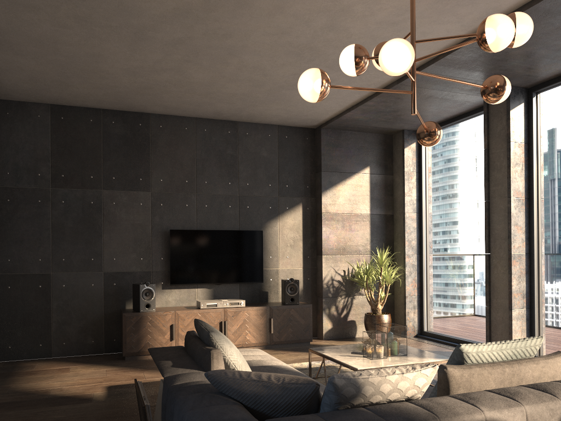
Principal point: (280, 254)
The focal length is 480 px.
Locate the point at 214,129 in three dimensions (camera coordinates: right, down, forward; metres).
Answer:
(-0.89, -1.69, 6.53)

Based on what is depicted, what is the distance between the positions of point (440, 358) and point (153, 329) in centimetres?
328

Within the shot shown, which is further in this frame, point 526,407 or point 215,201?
point 215,201

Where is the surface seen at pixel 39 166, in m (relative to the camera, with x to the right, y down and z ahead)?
(-2.88, -1.06, 5.77)

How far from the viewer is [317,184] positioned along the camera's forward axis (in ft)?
23.0

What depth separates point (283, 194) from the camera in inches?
271

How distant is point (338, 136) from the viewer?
22.9 feet

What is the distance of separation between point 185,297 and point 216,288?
1.43 feet

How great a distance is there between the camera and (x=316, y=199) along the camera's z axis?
7.03 meters

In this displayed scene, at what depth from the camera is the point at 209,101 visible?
5.78 m

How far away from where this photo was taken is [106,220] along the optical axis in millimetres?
6037

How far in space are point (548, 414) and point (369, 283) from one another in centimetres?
472

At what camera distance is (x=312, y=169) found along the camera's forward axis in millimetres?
7040

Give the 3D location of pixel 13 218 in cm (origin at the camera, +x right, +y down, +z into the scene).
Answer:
(-313, -42, 568)

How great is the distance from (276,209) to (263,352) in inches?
117

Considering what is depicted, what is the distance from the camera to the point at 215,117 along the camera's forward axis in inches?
253

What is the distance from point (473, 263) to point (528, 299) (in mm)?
979

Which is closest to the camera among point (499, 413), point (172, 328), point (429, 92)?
point (499, 413)

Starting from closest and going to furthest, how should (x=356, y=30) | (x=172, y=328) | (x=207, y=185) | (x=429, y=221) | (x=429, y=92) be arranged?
(x=356, y=30)
(x=429, y=92)
(x=172, y=328)
(x=207, y=185)
(x=429, y=221)

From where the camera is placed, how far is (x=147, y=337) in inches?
224

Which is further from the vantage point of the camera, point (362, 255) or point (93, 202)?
point (362, 255)

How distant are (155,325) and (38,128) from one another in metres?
2.74

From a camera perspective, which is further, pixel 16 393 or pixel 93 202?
pixel 93 202
